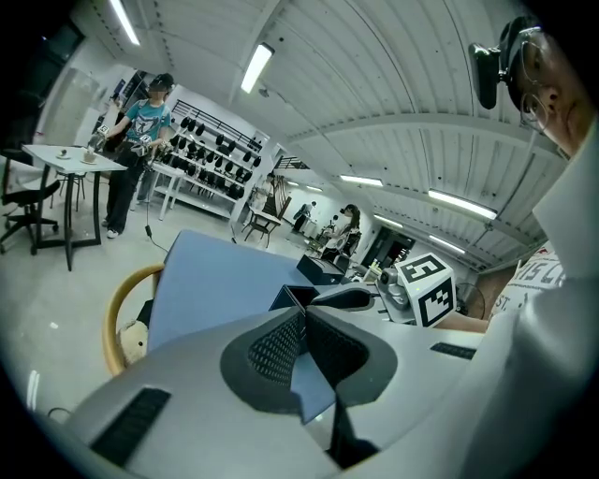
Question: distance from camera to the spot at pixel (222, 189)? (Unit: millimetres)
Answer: 2982mm.

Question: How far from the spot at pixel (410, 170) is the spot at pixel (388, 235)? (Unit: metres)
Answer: 2.412m.

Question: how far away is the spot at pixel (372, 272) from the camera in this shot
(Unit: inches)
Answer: 135.1in.

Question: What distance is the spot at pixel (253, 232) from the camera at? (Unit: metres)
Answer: 3.497m.

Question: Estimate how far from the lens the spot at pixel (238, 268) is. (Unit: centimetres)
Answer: 44.4cm.

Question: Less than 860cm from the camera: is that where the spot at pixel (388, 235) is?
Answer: Yes.

